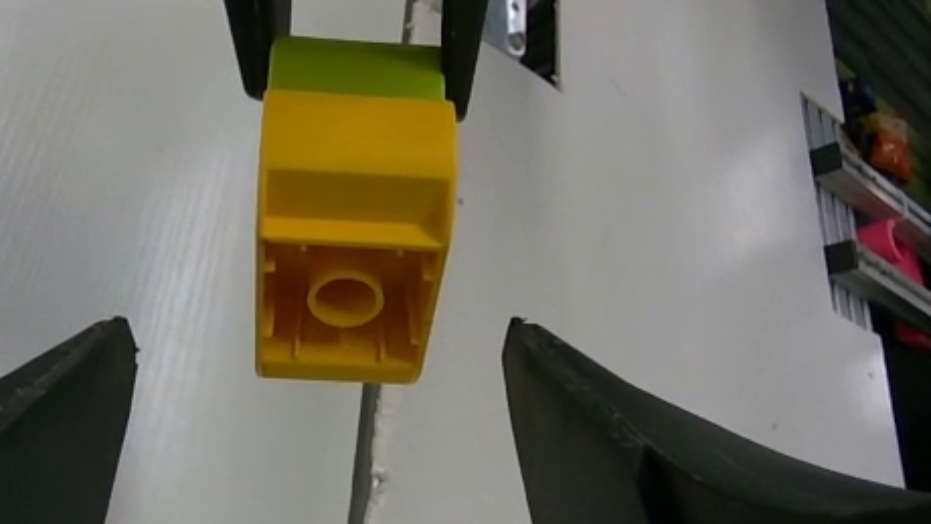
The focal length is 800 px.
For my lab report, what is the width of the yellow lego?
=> A gripper closing on the yellow lego needs an opening of about 1.2 in.
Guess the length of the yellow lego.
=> In the real world, the longest dimension of the yellow lego is about 2.4 in.
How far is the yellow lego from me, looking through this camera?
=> The estimated depth of the yellow lego from the camera is 4.9 in.
